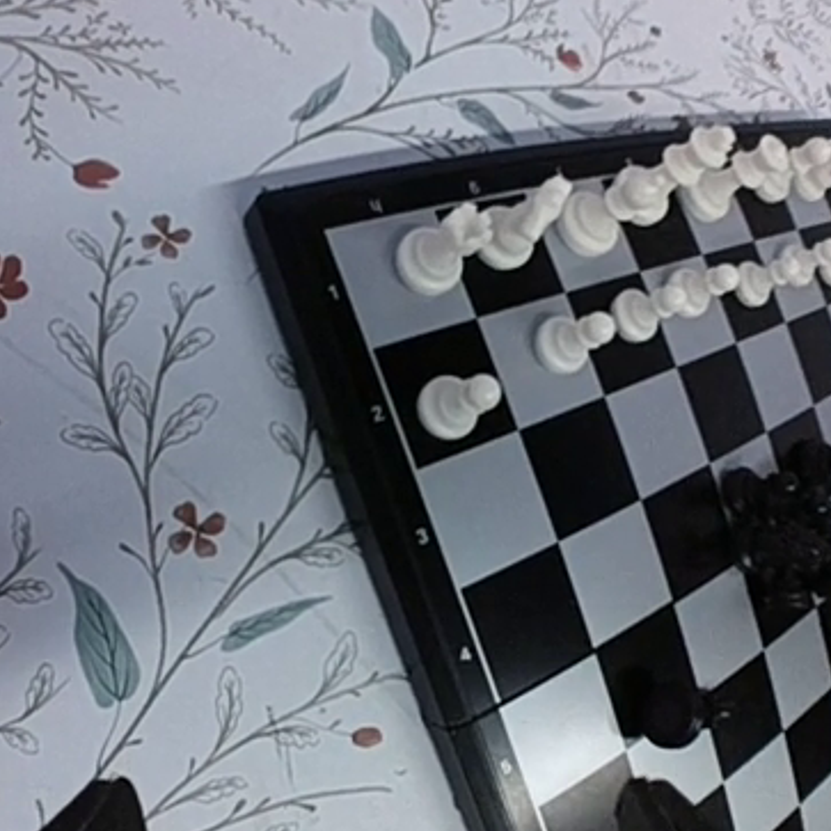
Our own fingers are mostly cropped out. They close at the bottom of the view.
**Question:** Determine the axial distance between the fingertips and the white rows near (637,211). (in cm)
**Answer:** 17 centimetres in the pointing direction.

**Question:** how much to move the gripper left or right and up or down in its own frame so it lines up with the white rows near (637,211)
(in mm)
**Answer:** The sideways and vertical offset from the gripper's axis to the white rows near (637,211) is 79 millimetres to the right and 50 millimetres up.

